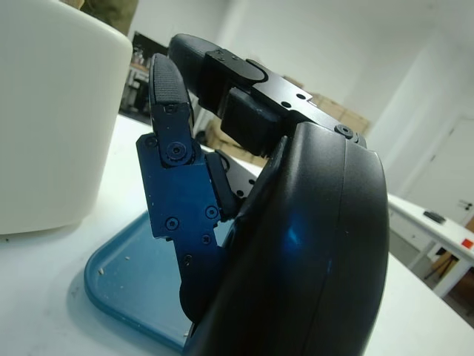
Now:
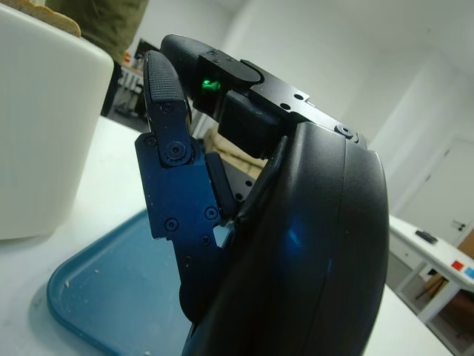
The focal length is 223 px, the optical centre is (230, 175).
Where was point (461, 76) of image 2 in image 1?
[463, 52]
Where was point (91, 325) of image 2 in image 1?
[130, 309]
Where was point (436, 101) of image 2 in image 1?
[439, 80]
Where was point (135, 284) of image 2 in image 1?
[165, 269]
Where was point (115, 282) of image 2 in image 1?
[146, 267]
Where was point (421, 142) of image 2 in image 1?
[425, 122]
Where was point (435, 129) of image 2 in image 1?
[439, 108]
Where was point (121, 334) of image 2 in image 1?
[159, 316]
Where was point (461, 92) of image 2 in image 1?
[464, 69]
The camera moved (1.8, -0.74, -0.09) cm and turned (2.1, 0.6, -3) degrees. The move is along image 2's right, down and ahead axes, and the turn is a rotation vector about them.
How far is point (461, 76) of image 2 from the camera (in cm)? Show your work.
Same point in image 1: (463, 52)
Lens distortion: too large to triangulate
Estimated depth ≈ 289.5 cm
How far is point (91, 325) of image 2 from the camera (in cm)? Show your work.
Same point in image 1: (130, 309)
Lens distortion: small
With the camera's turn undone = (130, 309) rotated by (-2.1, -0.6, 3) degrees = (118, 315)
Shift in x = 118 − 91 = 27 px
Pixels from centre = 118 − 230 = -112 px
Depth = (focal length × move right − pixels from centre × move ahead) / shift = (223 × 1.8 − (-112) × (-0.09)) / 27 = (401.4 − 10.08) / 27 = 391.32 / 27 = 14.5 cm
